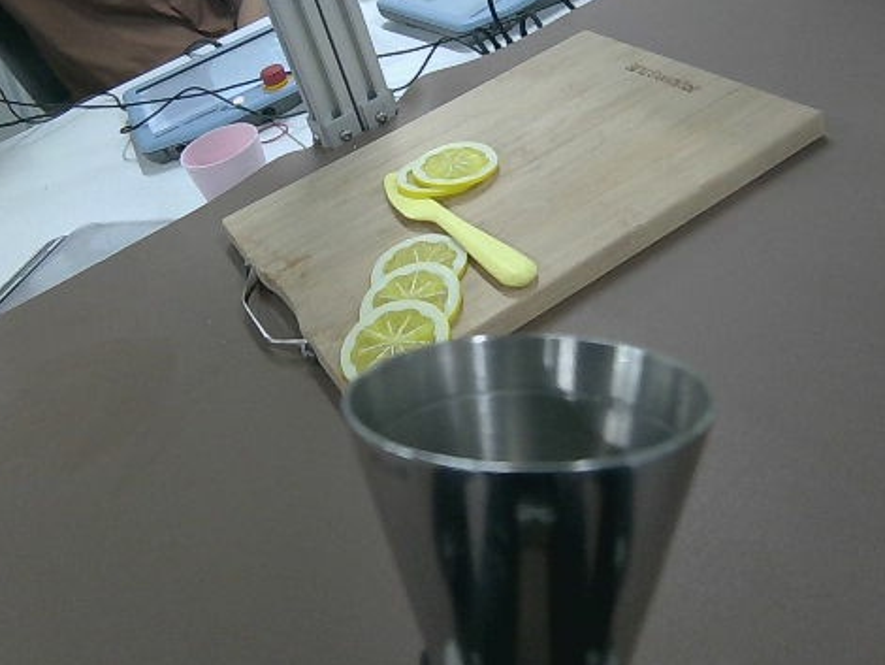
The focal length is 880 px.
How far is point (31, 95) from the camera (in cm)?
161.2
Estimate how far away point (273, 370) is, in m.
0.50
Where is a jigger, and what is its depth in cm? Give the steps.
Position in the image: (562, 558)
Opposite edges: (375, 503), (682, 503)
Size in pixels = 682 - 375 = 307 px
True size ≈ 3.8 cm
Depth = focal length * true size / size in pixels = 880 * 3.8 / 307 = 10.9 cm
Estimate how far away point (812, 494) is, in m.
0.35
